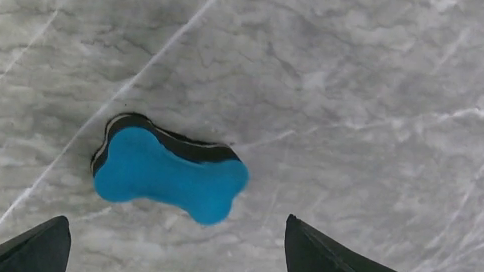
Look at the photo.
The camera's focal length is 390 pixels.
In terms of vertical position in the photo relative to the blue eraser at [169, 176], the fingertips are further down.
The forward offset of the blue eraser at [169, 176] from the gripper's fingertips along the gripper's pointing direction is 3 centimetres.
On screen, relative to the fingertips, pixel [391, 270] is lower.
